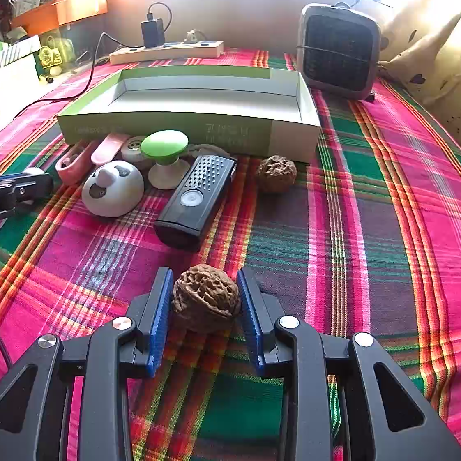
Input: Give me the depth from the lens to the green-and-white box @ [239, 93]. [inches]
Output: 11.2 in
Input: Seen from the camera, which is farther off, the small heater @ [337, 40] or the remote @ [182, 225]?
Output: the small heater
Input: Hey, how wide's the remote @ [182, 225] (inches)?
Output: 1.1 in
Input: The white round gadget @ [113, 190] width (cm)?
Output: 4.4 cm
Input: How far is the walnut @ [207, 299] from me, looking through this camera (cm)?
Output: 9.7 cm
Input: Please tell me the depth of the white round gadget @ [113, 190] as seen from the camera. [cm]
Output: 15.8 cm
